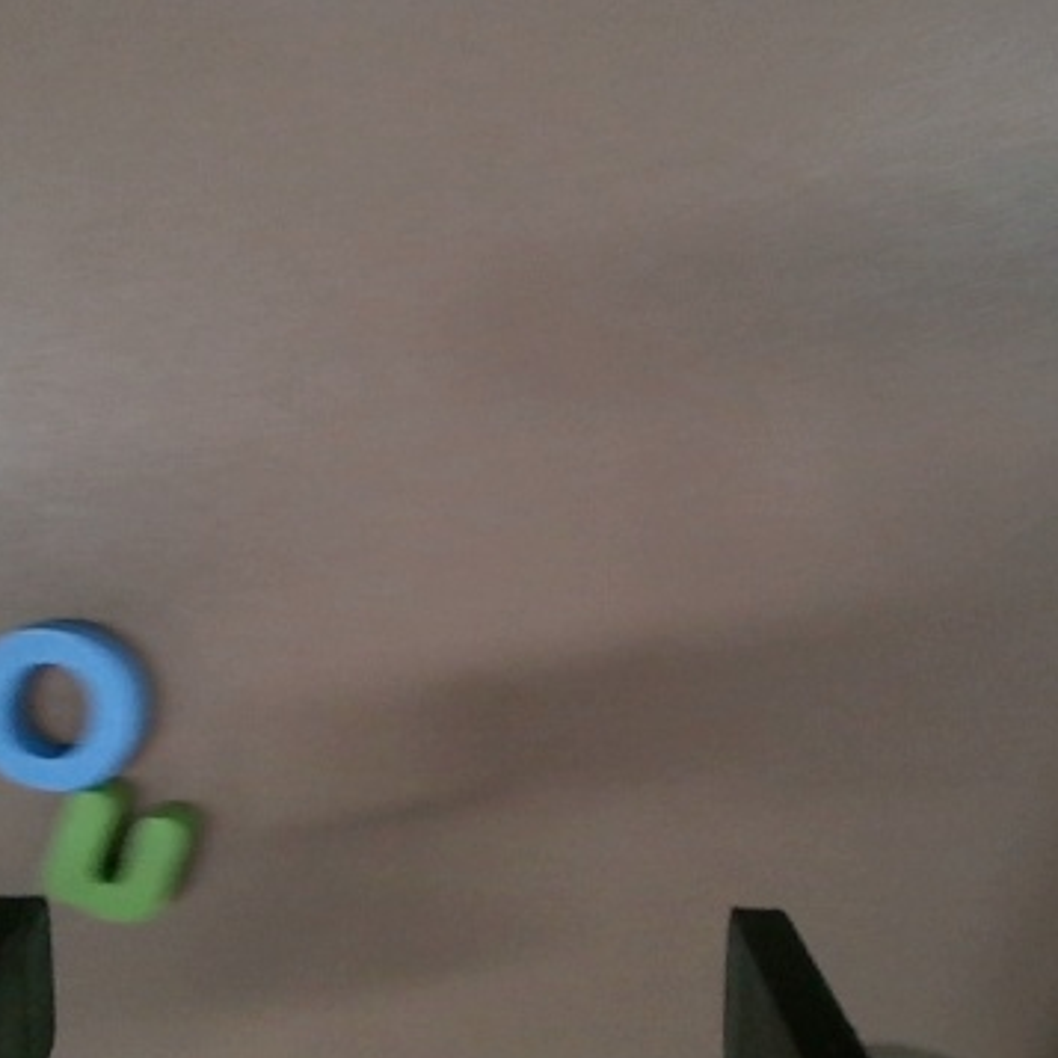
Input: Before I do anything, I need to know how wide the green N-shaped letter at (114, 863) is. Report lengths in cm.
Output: 2.7 cm
